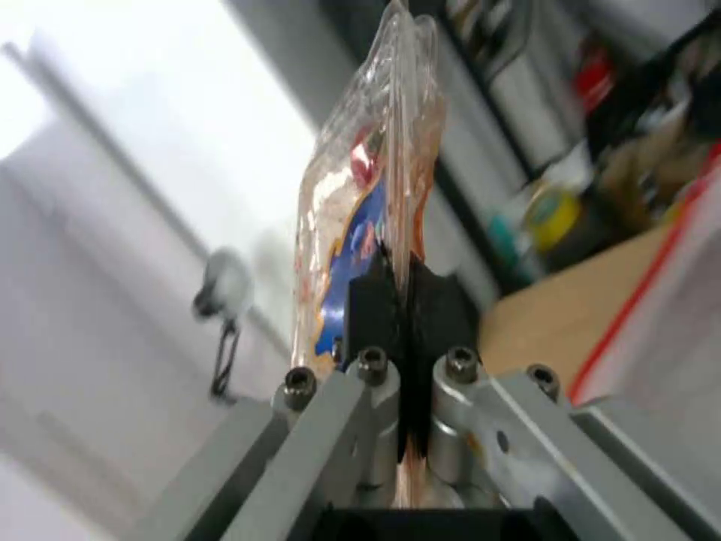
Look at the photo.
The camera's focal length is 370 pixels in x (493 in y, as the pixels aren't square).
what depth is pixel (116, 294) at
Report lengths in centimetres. 112.1cm.
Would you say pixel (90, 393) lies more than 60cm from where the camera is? Yes.
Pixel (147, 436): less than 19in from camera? No.
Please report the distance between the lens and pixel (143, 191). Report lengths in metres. 1.012m.
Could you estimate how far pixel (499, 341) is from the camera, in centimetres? 67.1cm.
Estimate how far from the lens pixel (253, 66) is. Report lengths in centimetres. 69.1cm.
